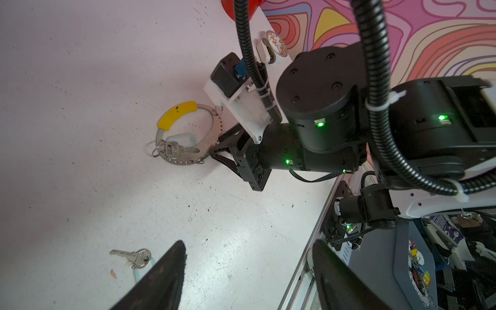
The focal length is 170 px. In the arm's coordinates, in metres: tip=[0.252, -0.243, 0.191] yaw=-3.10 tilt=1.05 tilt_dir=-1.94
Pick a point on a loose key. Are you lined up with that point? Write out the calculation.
Loose key: pixel (139, 258)
Spot straight below the gripper: (168, 247)
Error right in the image ≈ -0.029 m
Error up in the image ≈ -0.011 m
Image right, in the arm's axes = (cos(yaw), sin(yaw)) = (cos(-3.10), sin(-3.10)) = (-0.999, -0.042)
Image up, in the arm's axes = (-sin(yaw), cos(yaw)) = (0.042, -0.999)
Move = error right * image right + error up * image up = -0.029 * (-0.999, -0.042) + (-0.011) * (0.042, -0.999) = (0.029, 0.012) m
Target = tip + move = (0.252, -0.243) + (0.029, 0.012) = (0.281, -0.231) m
Distance to move = sqrt(0.029^2 + 0.012^2) = 0.031 m
Lined up (within 0.02 m)? 0.031 >= 0.02, so no
